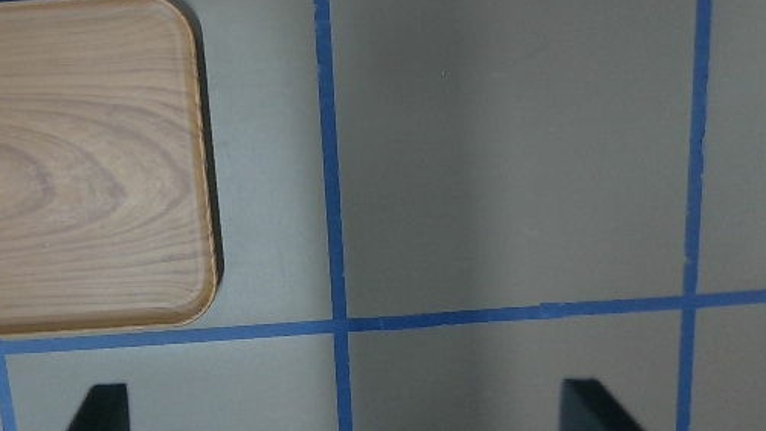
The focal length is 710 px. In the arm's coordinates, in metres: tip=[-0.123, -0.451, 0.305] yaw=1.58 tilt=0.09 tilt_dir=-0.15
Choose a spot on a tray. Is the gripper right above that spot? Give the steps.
Tray: at (0, 164)
Going straight down, the gripper lands at: (310, 141)
Gap right in the picture ≈ -0.206 m
Gap up in the picture ≈ -0.014 m
Picture right, in the arm's axes = (cos(yaw), sin(yaw)) = (cos(1.58), sin(1.58)) = (-0.009, 1.000)
Picture up, in the arm's axes = (-sin(yaw), cos(yaw)) = (-1.000, -0.009)
Move = gap right × picture right + gap up × picture up = -0.206 × (-0.009, 1.000) + (-0.014) × (-1.000, -0.009) = (0.016, -0.206) m
Target = tip + move = (-0.123, -0.451) + (0.016, -0.206) = (-0.107, -0.657) m
Distance to move = √(0.016² + (-0.206)²) = 0.207 m
Lined up (within 0.02 m)? 0.207 ≥ 0.02, so no
